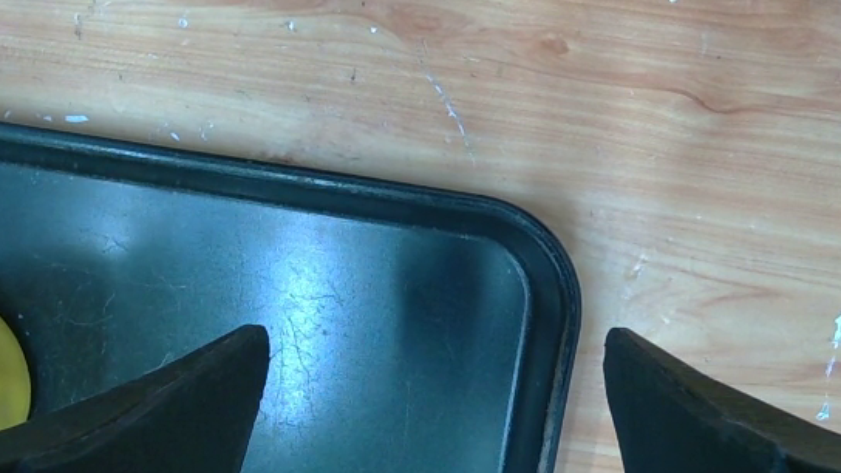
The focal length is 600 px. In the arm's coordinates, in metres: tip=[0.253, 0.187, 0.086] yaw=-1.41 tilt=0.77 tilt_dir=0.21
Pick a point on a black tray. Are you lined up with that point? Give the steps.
Black tray: pixel (418, 308)
Spot straight below the gripper: (452, 298)
Gap right in the picture ~ -0.013 m
Gap up in the picture ~ -0.004 m
Picture right, in the arm's axes = (cos(yaw), sin(yaw)) = (cos(-1.41), sin(-1.41)) = (0.160, -0.987)
Picture up, in the arm's axes = (-sin(yaw), cos(yaw)) = (0.987, 0.160)
Move = gap right * picture right + gap up * picture up = -0.013 * (0.160, -0.987) + (-0.004) * (0.987, 0.160) = (-0.006, 0.012) m
Target = tip + move = (0.253, 0.187) + (-0.006, 0.012) = (0.247, 0.199) m
Length of the move = sqrt((-0.006)**2 + 0.012**2) = 0.013 m
Lined up (within 0.02 m)? 0.013 < 0.02, so yes
